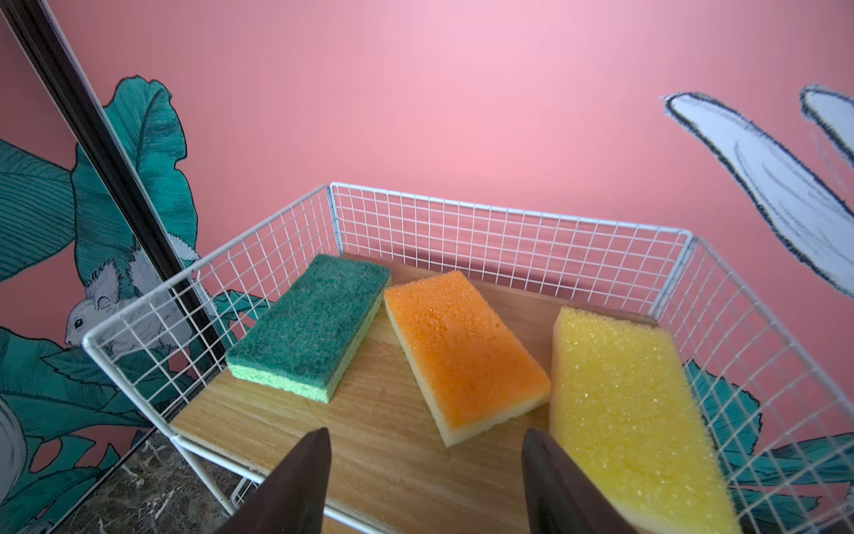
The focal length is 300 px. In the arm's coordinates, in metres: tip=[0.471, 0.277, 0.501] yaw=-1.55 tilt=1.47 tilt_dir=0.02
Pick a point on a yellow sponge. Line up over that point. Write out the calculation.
Yellow sponge: pixel (627, 425)
Where the gripper would land: (422, 518)
Error right in the picture ~ 0.103 m
Error up in the picture ~ 0.035 m
Picture right, in the arm's axes = (cos(yaw), sin(yaw)) = (cos(-1.55), sin(-1.55)) = (0.021, -1.000)
Picture up, in the arm's axes = (-sin(yaw), cos(yaw)) = (1.000, 0.021)
Move = error right * picture right + error up * picture up = 0.103 * (0.021, -1.000) + 0.035 * (1.000, 0.021) = (0.037, -0.102) m
New position = tip + move = (0.471, 0.277) + (0.037, -0.102) = (0.508, 0.175) m
Distance to move = sqrt(0.037**2 + (-0.102)**2) = 0.109 m
Lined up before moving (within 0.02 m)? 0.109 >= 0.02, so no
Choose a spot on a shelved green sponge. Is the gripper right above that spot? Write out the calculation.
Shelved green sponge: pixel (295, 353)
Where the gripper would land: (422, 518)
Error right in the picture ~ -0.078 m
Error up in the picture ~ 0.081 m
Picture right, in the arm's axes = (cos(yaw), sin(yaw)) = (cos(-1.55), sin(-1.55)) = (0.021, -1.000)
Picture up, in the arm's axes = (-sin(yaw), cos(yaw)) = (1.000, 0.021)
Move = error right * picture right + error up * picture up = -0.078 * (0.021, -1.000) + 0.081 * (1.000, 0.021) = (0.079, 0.080) m
New position = tip + move = (0.471, 0.277) + (0.079, 0.080) = (0.550, 0.357) m
Distance to move = sqrt(0.079**2 + 0.080**2) = 0.112 m
Lined up (within 0.02 m)? 0.112 >= 0.02, so no
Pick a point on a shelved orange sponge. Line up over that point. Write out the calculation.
Shelved orange sponge: pixel (481, 379)
Where the gripper would land: (422, 518)
Error right in the picture ~ 0.034 m
Error up in the picture ~ 0.061 m
Picture right, in the arm's axes = (cos(yaw), sin(yaw)) = (cos(-1.55), sin(-1.55)) = (0.021, -1.000)
Picture up, in the arm's axes = (-sin(yaw), cos(yaw)) = (1.000, 0.021)
Move = error right * picture right + error up * picture up = 0.034 * (0.021, -1.000) + 0.061 * (1.000, 0.021) = (0.062, -0.033) m
New position = tip + move = (0.471, 0.277) + (0.062, -0.033) = (0.533, 0.244) m
Distance to move = sqrt(0.062**2 + (-0.033)**2) = 0.070 m
Lined up before moving (within 0.02 m)? 0.070 >= 0.02, so no
